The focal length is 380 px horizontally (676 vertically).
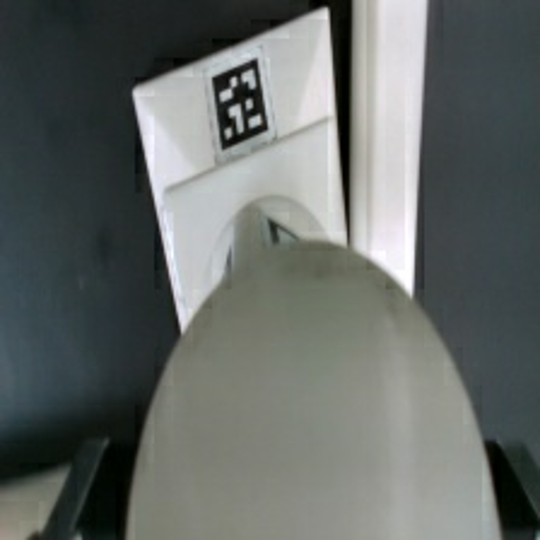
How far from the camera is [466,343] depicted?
0.219 meters

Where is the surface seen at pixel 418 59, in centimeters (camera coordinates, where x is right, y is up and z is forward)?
(5.7, 4.6, 15.1)

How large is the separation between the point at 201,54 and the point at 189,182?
3.4 centimetres

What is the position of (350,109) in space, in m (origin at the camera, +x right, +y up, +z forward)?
(0.036, 0.041, 0.178)

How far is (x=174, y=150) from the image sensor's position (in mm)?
162

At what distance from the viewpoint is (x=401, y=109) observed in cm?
15.4

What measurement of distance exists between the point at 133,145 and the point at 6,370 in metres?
0.091

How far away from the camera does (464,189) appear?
200 millimetres

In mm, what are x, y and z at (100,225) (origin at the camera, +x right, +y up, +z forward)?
(-82, 11, 179)

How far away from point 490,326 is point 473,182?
0.052 meters

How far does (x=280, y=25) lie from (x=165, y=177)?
64 millimetres

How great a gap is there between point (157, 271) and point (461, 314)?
0.166 m

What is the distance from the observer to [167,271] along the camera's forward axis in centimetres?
18.8

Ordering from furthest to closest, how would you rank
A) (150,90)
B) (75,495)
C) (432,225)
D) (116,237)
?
(432,225)
(116,237)
(150,90)
(75,495)

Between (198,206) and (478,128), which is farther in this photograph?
(478,128)

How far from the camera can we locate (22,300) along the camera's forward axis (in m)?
0.181

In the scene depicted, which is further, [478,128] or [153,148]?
[478,128]

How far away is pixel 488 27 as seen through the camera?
0.607 feet

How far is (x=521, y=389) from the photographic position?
232 mm

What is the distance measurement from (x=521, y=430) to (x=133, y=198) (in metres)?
0.240

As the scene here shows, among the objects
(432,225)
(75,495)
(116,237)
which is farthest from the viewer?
(432,225)

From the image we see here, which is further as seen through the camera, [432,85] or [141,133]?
[432,85]

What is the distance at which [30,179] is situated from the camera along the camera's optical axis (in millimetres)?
171
